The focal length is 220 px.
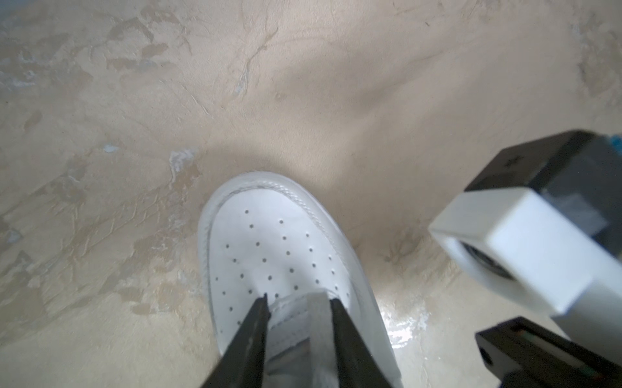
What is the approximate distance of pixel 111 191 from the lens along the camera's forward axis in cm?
15.0

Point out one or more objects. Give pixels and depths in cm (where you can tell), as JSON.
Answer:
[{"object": "sneaker", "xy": [269, 242], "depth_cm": 11.5}, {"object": "white lace", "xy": [317, 322]}]

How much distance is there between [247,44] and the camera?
0.567 ft

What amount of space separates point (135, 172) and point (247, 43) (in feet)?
0.408

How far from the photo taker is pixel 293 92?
17.6 centimetres

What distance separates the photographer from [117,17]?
159 millimetres

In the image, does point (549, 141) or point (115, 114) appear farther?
point (115, 114)

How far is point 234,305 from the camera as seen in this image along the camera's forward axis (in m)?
0.105

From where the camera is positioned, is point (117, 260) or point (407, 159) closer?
point (117, 260)

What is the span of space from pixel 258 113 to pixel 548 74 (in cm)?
29.4

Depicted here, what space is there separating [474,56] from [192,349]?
33.3 centimetres

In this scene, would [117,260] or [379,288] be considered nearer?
[117,260]

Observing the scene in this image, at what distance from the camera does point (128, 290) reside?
14.7cm

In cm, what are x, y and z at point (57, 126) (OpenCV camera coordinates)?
(-16.5, -3.9, 14.8)

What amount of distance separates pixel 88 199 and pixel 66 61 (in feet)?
0.305

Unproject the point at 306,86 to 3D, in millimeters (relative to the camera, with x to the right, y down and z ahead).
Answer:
(6, -77, 178)

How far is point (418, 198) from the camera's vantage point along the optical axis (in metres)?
0.186

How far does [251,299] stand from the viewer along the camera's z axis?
0.343ft
